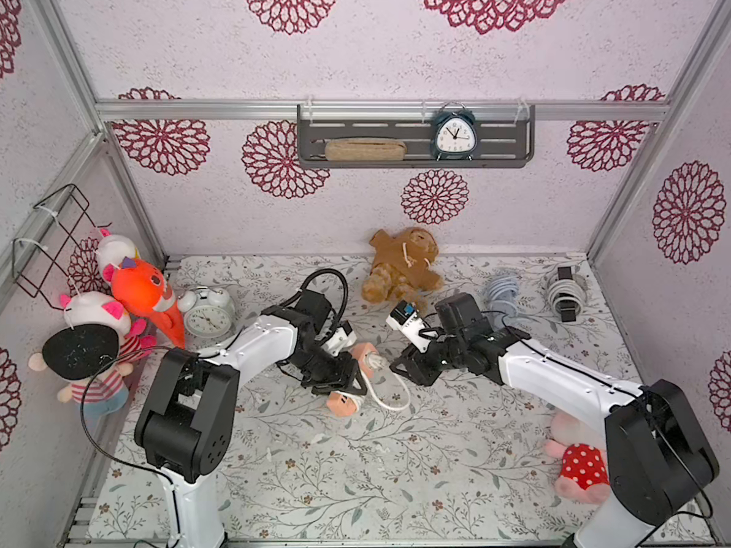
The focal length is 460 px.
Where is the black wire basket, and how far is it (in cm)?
(45, 260), 76.9 cm
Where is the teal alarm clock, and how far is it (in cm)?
(454, 135), 91.5 cm
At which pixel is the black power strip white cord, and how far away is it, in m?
(566, 295), 1.063 m
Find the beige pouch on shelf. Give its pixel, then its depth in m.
(336, 149), 0.902 m
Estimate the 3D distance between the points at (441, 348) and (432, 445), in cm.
24.4
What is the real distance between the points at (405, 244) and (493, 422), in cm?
46.4
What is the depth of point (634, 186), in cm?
108.0
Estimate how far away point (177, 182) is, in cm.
110.1
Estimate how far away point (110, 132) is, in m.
0.98
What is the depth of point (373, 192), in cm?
113.8
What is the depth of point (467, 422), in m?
0.94
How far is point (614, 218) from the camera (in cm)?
115.4
